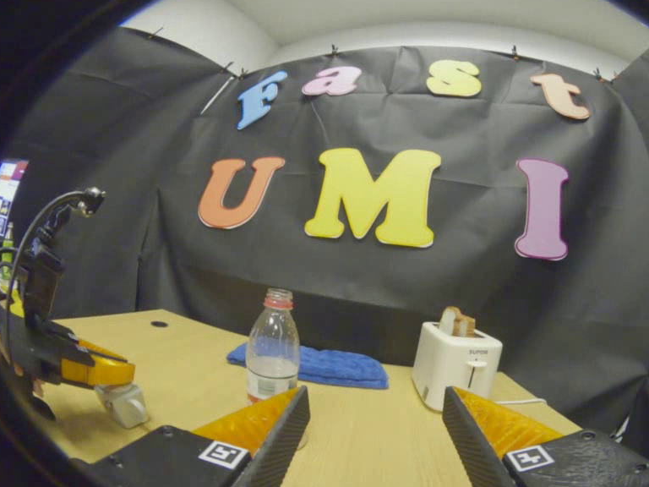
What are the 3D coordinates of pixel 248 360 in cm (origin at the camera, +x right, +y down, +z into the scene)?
(-9.9, 15.3, 28.9)

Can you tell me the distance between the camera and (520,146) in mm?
590

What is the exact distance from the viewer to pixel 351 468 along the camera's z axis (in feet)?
0.73

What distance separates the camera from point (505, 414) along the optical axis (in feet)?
0.26

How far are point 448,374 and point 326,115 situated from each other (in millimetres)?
987

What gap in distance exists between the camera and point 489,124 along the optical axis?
66.2 centimetres

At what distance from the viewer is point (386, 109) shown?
0.83 metres

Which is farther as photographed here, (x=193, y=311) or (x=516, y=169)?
(x=193, y=311)

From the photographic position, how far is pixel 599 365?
0.34 metres

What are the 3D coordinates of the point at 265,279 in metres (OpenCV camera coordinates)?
(-0.183, 0.120, 0.815)

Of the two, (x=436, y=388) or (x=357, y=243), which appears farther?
(x=357, y=243)

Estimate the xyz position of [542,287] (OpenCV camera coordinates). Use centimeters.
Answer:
(53.7, 11.4, 50.5)

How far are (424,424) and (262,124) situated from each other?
125.0cm

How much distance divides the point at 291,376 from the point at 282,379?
13 mm

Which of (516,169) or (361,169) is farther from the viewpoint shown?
(361,169)

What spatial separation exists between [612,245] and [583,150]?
0.34 metres

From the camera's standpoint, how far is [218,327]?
0.87 m

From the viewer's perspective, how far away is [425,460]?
23.2 cm

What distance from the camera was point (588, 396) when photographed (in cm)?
32.0

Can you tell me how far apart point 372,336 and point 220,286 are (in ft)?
1.80

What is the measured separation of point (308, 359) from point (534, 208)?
702 millimetres
